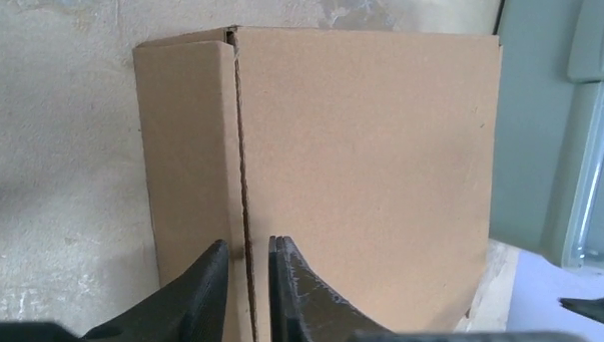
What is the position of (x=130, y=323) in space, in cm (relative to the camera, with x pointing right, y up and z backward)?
(-3.1, -2.8, -7.6)

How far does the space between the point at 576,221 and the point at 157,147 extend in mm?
371

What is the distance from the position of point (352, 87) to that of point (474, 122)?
0.487 ft

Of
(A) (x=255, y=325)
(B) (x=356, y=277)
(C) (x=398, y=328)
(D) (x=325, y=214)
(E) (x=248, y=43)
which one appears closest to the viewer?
(E) (x=248, y=43)

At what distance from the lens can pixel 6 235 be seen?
0.15m

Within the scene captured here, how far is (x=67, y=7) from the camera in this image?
151 millimetres

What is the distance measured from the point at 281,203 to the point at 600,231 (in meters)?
0.35

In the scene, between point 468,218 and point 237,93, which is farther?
point 468,218

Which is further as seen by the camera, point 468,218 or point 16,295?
point 468,218

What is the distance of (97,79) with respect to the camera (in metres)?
0.16

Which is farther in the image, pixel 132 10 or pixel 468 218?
pixel 468 218

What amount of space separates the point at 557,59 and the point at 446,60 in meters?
0.24

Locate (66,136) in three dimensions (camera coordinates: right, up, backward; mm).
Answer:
(-89, 13, -157)

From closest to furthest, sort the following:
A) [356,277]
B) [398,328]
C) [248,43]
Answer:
1. [248,43]
2. [356,277]
3. [398,328]

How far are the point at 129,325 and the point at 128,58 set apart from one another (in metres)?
0.13

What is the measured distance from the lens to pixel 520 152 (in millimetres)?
431

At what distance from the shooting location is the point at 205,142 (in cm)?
14.8

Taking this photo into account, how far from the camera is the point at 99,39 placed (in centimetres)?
16.2

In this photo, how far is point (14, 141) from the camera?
144 millimetres

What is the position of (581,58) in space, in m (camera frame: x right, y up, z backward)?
(0.254, 0.102, -0.405)

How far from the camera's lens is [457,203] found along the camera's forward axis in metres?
0.30

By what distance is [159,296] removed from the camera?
91 mm

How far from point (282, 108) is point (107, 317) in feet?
0.39
